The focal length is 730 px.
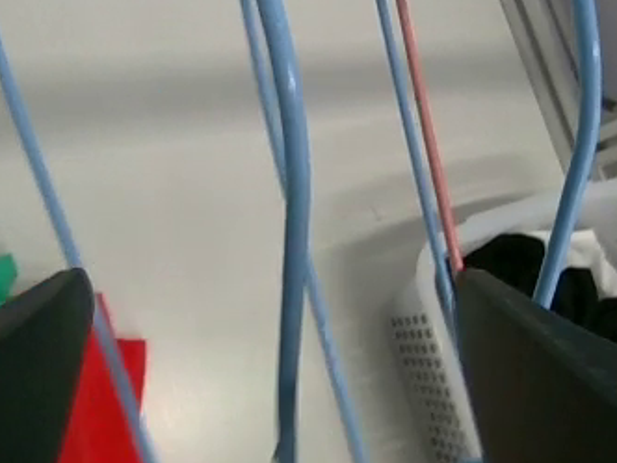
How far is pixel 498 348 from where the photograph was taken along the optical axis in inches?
4.72

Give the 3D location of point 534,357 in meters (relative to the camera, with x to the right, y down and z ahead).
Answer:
(0.032, 0.018, 0.104)

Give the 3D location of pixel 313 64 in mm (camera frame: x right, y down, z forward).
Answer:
(4, -143, 620)

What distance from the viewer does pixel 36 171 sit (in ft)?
1.583

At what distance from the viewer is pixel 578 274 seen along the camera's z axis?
57.1 cm

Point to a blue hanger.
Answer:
(283,116)

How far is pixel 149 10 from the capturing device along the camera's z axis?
554 millimetres

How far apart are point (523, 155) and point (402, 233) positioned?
0.178m

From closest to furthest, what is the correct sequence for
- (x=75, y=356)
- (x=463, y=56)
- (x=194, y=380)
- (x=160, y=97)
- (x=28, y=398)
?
(x=28, y=398) → (x=75, y=356) → (x=194, y=380) → (x=160, y=97) → (x=463, y=56)

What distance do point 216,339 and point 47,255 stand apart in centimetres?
13.0

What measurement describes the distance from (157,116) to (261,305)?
16.0 cm

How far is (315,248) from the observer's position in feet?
1.887

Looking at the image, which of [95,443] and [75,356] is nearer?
[75,356]

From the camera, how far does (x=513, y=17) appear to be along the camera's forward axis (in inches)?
29.63

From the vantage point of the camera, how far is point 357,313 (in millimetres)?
581

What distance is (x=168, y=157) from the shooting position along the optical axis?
1.748ft

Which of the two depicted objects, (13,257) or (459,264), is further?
(459,264)

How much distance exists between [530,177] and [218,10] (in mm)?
341
